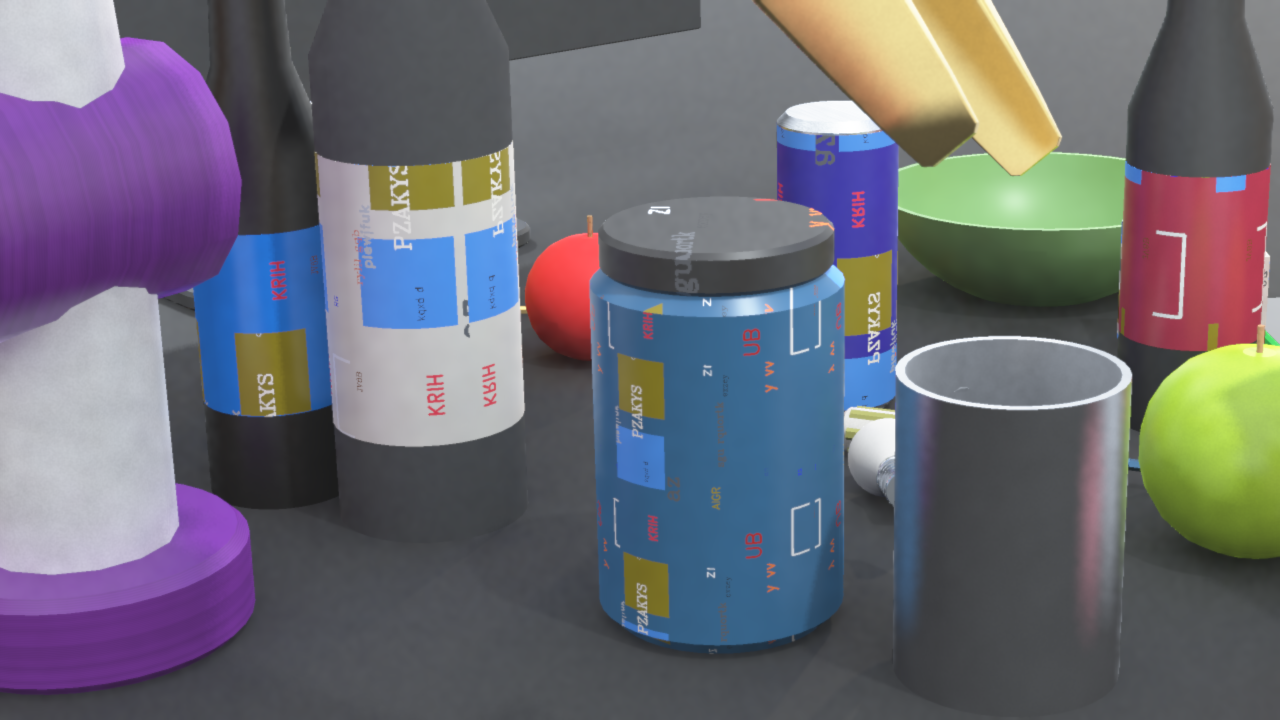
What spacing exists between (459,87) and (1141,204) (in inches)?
11.99

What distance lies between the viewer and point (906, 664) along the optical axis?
75.0 cm

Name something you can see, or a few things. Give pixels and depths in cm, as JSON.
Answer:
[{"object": "jar", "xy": [719, 422], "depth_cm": 74.9}]

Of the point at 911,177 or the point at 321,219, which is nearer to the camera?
the point at 321,219

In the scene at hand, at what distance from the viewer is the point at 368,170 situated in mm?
840

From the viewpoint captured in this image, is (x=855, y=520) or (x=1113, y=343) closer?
(x=855, y=520)

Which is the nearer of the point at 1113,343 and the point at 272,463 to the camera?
the point at 272,463

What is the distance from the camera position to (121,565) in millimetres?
779

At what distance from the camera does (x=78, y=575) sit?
77.1cm

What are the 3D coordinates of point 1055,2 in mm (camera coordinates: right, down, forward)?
(380, -327, 2076)

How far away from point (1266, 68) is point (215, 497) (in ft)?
3.774

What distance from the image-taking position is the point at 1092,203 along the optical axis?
4.090ft

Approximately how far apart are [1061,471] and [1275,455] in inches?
5.40

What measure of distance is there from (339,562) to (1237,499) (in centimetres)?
33.4

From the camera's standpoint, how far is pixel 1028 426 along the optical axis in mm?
700

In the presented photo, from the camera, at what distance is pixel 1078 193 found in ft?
4.108

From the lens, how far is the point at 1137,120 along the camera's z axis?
3.112ft

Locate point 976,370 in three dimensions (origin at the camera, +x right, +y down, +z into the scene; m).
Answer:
(0.114, 0.004, 0.770)
